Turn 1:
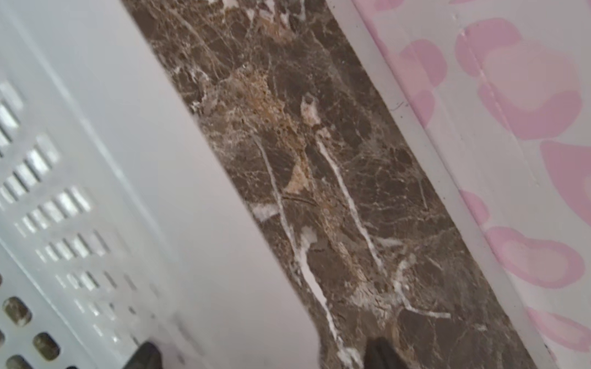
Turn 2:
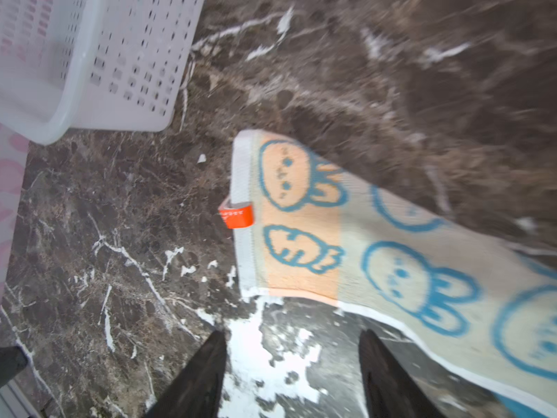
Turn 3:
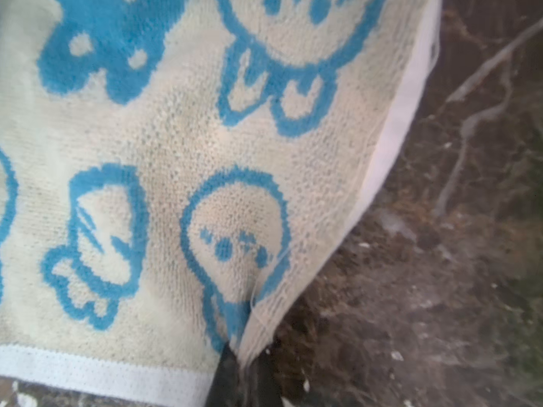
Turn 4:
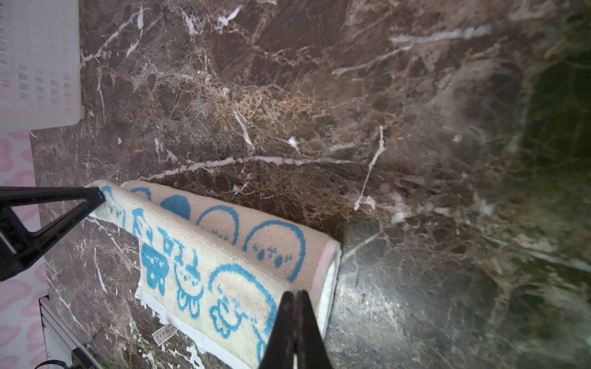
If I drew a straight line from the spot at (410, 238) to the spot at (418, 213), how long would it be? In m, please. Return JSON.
{"value_m": 0.016}
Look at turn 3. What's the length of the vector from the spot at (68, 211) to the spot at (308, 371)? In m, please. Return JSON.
{"value_m": 0.102}
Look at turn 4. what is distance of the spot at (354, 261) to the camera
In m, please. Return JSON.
{"value_m": 0.151}
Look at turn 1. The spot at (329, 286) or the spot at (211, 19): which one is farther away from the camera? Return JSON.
{"value": "spot at (329, 286)"}
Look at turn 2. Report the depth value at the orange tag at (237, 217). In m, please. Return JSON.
{"value_m": 0.178}
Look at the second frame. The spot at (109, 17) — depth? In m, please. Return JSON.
{"value_m": 0.161}
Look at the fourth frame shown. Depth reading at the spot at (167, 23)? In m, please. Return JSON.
{"value_m": 0.213}
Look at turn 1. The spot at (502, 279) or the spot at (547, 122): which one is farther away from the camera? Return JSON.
{"value": "spot at (502, 279)"}
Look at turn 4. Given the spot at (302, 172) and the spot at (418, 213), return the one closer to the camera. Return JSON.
{"value": "spot at (418, 213)"}
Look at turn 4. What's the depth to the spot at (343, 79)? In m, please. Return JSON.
{"value_m": 0.141}
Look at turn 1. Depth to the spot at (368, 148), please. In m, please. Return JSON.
{"value_m": 0.222}
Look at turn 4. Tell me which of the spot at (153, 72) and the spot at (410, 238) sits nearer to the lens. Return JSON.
{"value": "spot at (410, 238)"}
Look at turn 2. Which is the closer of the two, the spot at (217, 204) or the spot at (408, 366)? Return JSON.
{"value": "spot at (408, 366)"}
